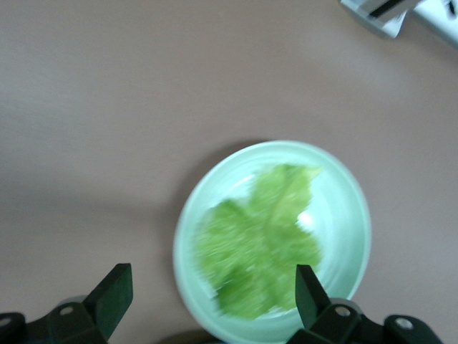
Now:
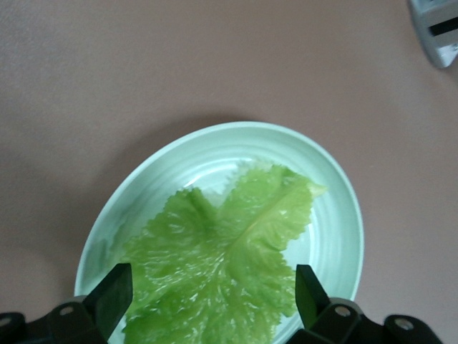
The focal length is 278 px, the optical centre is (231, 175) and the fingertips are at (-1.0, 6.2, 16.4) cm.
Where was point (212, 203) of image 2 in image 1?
[242, 204]
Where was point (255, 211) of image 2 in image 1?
[271, 201]
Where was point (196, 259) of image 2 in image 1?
[244, 242]
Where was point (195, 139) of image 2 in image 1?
[220, 168]
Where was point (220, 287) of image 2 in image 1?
[265, 256]
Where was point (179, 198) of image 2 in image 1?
[221, 207]
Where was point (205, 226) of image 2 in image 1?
[242, 220]
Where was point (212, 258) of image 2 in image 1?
[253, 239]
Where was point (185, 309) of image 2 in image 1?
[246, 277]
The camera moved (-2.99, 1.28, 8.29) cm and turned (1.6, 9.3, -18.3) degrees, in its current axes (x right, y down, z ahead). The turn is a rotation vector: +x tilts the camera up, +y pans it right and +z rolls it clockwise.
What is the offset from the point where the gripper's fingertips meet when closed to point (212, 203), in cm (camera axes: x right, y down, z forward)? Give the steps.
Match in image 1: (242, 204)
Lens distortion: small
Without the rotation = (242, 204) rotated by (-1.6, -9.3, 18.3) degrees = (186, 207)
Shift in x = 186 - 212 = -26 px
Pixels from centre = 186 - 231 = -45 px
Depth = (focal length * move right - pixels from centre * move ahead) / shift = (278 * (-2.99) - (-45) * 8.29) / (-26) = (-831.22 - (-373.05)) / (-26) = -458.17 / (-26) = 17.6 cm
Right of the camera = (x - centre x) * depth / focal length = (212 - 231) * 17.6 / 278 = -1.2 cm
Down from the camera = (y - centre y) * depth / focal length = (203 - 175) * 17.6 / 278 = 1.8 cm
Offset = (right, down, depth) - fingertips = (-1.2, 1.8, 17.6) - (-1.0, 6.2, 16.4) = (-0.2, -4.4, 1.2) cm
If I closed now, would that point be between the fingertips? no
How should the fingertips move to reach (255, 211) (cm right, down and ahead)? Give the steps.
Match in image 1: (271, 201)
Lens distortion: small
Without the rotation = (271, 201) rotated by (-1.6, -9.3, 18.3) degrees = (215, 213)
Shift in x = 215 - 255 = -40 px
Pixels from centre = 215 - 231 = -16 px
Depth = (focal length * move right - pixels from centre * move ahead) / shift = (278 * (-2.99) - (-16) * 8.29) / (-40) = (-831.22 - (-132.64)) / (-40) = -698.58 / (-40) = 17.5 cm
Right of the camera = (x - centre x) * depth / focal length = (255 - 231) * 17.5 / 278 = 1.5 cm
Down from the camera = (y - centre y) * depth / focal length = (211 - 175) * 17.5 / 278 = 2.3 cm
Offset = (right, down, depth) - fingertips = (1.5, 2.3, 17.5) - (-1.0, 6.2, 16.4) = (2.5, -3.9, 1.1) cm
If I closed now, would that point be between the fingertips? no
